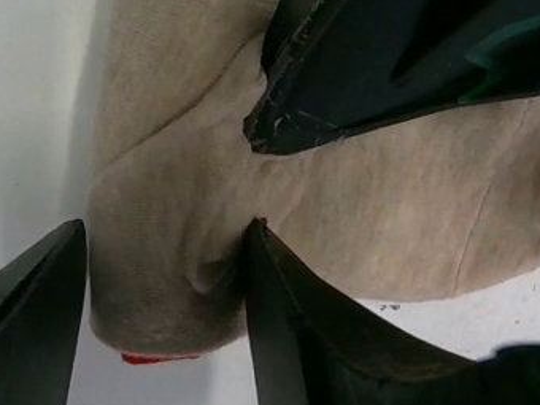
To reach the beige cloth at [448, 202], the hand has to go right.
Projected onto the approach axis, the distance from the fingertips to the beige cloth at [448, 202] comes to 1.4cm.
